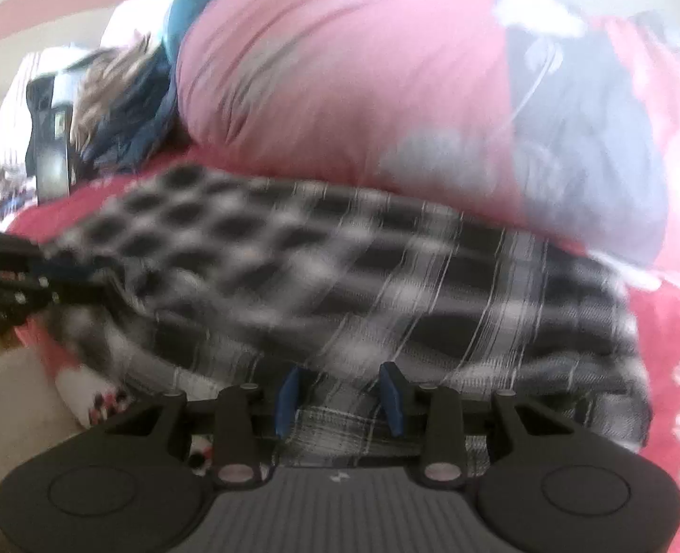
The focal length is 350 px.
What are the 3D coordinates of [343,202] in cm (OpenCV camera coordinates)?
(0.3, -6.4, 30.4)

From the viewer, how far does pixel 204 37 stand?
360mm

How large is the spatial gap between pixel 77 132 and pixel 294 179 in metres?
0.352

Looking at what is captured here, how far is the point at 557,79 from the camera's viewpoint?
0.226 metres

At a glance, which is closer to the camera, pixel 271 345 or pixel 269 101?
pixel 271 345

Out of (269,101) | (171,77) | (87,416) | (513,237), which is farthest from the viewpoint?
(171,77)

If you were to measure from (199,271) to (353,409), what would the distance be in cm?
15.6

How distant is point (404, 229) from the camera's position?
26.6 cm

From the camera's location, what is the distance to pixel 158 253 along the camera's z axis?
0.872 ft

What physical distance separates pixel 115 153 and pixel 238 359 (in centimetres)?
45.8

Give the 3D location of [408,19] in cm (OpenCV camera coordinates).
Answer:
(6.7, -25.4, 27.7)

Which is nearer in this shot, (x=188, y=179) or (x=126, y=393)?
(x=126, y=393)

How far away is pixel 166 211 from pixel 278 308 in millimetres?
192

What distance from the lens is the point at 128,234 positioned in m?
0.292

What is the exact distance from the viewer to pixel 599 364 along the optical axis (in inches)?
5.44

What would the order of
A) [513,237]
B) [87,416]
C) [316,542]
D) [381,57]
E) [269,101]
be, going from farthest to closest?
[269,101], [381,57], [513,237], [87,416], [316,542]

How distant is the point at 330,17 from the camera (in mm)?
300

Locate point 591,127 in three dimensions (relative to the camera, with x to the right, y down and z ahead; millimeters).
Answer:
(207, -124, 218)

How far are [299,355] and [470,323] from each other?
0.313 ft

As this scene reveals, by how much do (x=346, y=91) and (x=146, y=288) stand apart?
24.3 cm

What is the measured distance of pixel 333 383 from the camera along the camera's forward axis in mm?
163

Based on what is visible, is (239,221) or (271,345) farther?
(239,221)

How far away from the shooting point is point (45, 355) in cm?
19.8
